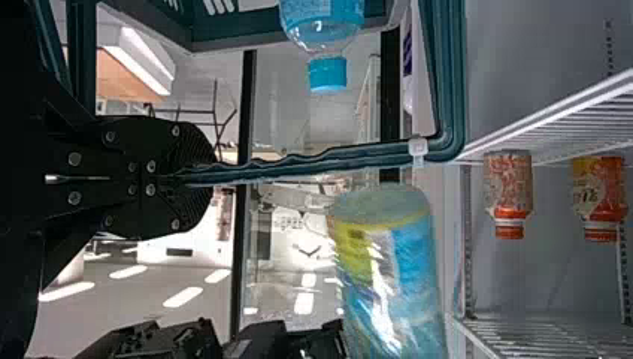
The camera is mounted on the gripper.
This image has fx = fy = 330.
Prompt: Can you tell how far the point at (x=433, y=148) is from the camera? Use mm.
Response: 185 mm

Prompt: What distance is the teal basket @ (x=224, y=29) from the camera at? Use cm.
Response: 37.8 cm

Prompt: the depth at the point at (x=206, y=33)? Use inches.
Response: 14.9 in

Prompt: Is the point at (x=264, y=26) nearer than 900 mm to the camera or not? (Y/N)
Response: Y

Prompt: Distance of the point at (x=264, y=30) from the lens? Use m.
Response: 0.373 m

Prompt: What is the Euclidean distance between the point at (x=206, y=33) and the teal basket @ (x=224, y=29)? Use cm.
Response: 2.2 cm

